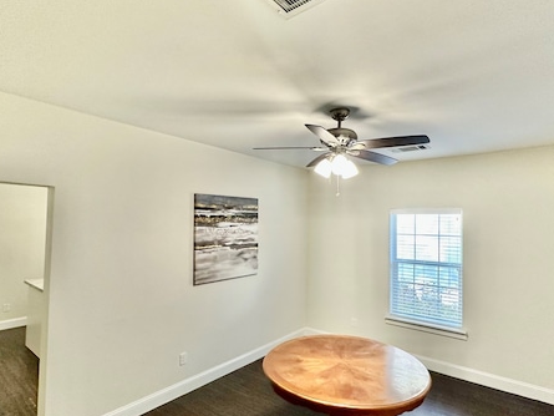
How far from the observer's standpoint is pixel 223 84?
6.41 ft

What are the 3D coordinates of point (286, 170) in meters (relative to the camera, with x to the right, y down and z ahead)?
(0.15, -0.53, 4.51)

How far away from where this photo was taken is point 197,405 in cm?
297

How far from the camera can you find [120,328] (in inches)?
107

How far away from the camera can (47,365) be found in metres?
2.32

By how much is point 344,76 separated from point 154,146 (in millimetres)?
1914

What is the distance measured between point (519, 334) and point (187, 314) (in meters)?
3.40

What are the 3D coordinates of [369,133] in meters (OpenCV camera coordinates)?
(0.85, -0.68, 2.95)

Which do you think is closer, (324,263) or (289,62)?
(289,62)

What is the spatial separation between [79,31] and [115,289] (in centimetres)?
198

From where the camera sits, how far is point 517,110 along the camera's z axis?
2.27 metres

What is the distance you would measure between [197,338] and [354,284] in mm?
2188

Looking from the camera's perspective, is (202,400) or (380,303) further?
(380,303)

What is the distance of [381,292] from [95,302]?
3.25 metres

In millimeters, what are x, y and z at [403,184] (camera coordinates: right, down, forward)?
(1624, -289, 4057)

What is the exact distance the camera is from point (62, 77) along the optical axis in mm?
1941

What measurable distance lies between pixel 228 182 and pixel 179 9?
8.02ft

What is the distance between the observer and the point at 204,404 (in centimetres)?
299

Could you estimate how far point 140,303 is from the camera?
2861 millimetres

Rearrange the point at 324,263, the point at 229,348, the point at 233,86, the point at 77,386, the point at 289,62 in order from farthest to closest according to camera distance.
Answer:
1. the point at 324,263
2. the point at 229,348
3. the point at 77,386
4. the point at 233,86
5. the point at 289,62

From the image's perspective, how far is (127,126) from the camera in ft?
9.22

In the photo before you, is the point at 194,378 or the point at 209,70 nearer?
the point at 209,70

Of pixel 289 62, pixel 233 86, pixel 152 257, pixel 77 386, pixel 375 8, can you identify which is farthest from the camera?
pixel 152 257
